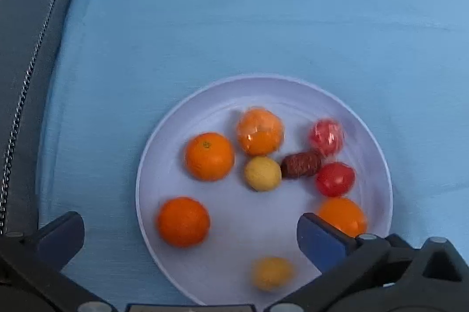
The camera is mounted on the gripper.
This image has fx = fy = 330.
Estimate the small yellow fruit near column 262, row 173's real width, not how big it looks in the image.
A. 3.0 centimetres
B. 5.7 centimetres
A
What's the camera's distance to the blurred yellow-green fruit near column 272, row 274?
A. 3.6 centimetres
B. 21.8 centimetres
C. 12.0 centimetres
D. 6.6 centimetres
B
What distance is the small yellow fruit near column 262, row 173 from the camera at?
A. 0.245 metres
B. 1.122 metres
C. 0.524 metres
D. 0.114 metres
A
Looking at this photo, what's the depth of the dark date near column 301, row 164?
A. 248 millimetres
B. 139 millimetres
A
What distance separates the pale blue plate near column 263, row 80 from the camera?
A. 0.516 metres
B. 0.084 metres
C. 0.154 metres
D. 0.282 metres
D
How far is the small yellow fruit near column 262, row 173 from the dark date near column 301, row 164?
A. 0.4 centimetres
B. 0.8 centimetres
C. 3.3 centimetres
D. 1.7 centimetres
C
